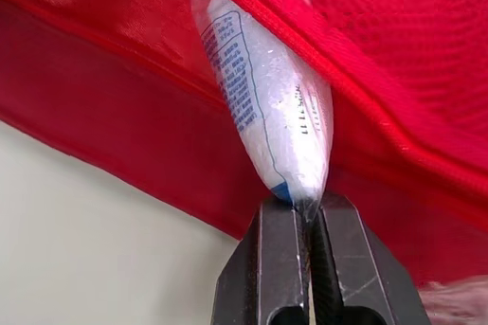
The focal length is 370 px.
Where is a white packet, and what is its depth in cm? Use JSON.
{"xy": [272, 113], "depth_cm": 8.3}
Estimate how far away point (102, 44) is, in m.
0.114
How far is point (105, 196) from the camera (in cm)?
10.5
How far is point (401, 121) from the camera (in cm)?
9.2
